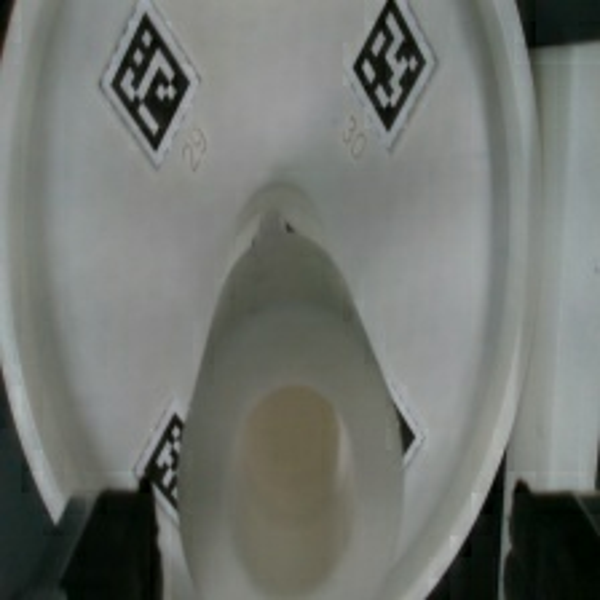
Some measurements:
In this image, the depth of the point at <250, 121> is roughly 16 cm.
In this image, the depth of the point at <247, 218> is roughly 16 cm.
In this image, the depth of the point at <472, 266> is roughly 18 cm.
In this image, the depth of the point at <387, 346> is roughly 18 cm.
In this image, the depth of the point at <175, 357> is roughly 17 cm.
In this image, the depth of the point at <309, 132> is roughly 16 cm.
